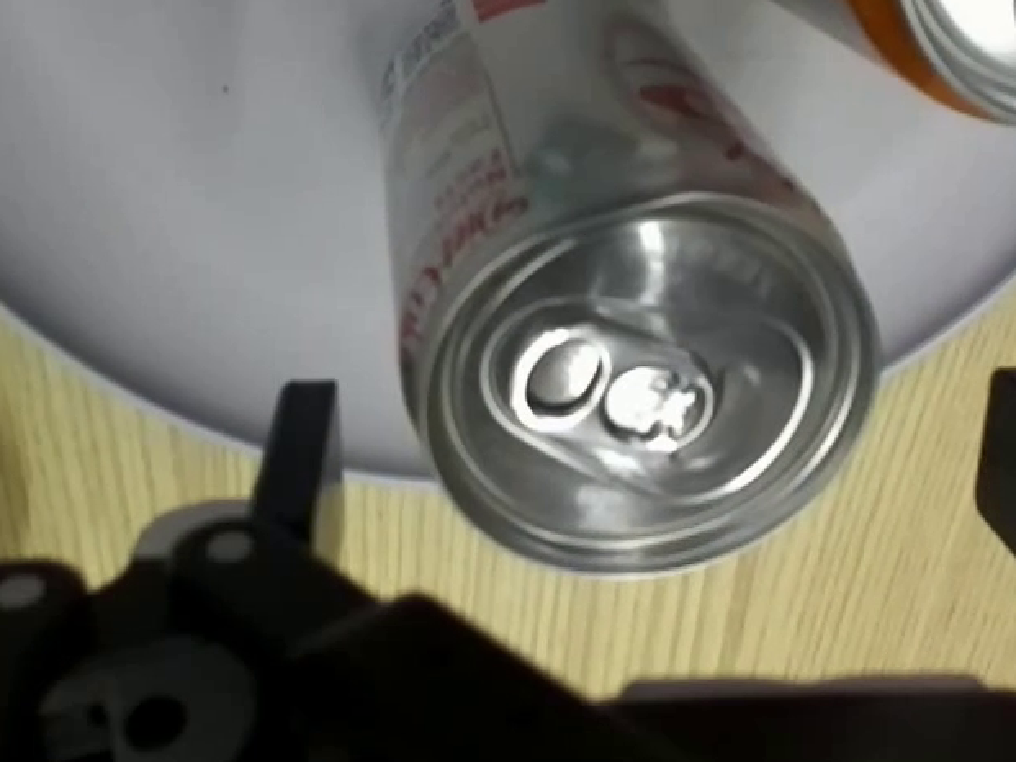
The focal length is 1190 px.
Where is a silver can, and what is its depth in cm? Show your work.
Position in the image: (633, 306)
Endpoints: (411, 417), (757, 144)
Span in pixels = sqrt((757 - 411)^2 + (417 - 144)^2) = 441 px
True span: about 5.2 cm
Depth = focal length * true span / span in pixels = 1190 * 5.2 / 441 = 14.0 cm
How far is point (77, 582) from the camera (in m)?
0.11
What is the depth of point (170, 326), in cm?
24.2
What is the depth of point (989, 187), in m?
0.24
